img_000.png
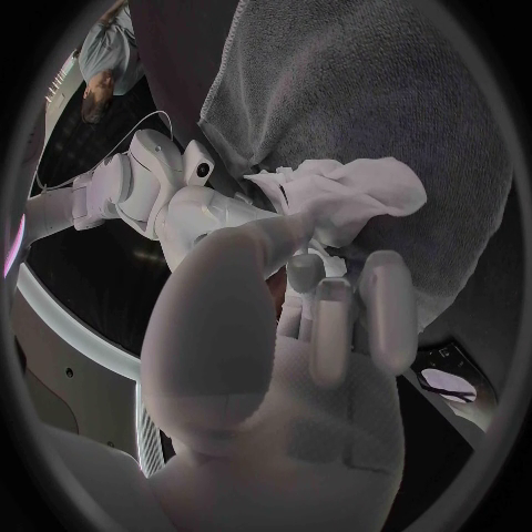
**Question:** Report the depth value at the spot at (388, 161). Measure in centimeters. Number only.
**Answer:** 5.0

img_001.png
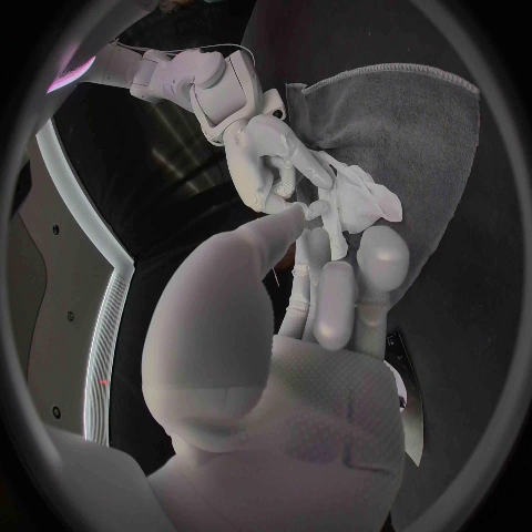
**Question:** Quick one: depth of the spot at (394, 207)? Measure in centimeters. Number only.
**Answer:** 10.7

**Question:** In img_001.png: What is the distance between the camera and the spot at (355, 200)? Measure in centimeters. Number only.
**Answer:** 16.1

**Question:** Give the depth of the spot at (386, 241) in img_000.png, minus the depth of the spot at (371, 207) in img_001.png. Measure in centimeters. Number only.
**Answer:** -4.7

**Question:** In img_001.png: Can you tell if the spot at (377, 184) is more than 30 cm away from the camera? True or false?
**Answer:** false

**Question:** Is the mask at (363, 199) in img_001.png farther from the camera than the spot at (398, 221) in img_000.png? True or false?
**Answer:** true

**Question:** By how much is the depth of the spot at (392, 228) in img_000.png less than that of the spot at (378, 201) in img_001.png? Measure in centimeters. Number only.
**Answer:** 4.8

